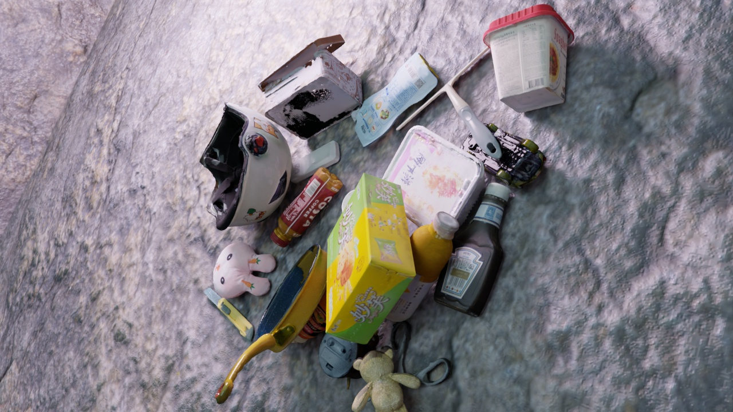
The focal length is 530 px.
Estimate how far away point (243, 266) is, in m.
1.068
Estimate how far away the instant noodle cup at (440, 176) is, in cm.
84.3
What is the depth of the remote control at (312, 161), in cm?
109.3
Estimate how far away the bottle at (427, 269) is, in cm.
77.6
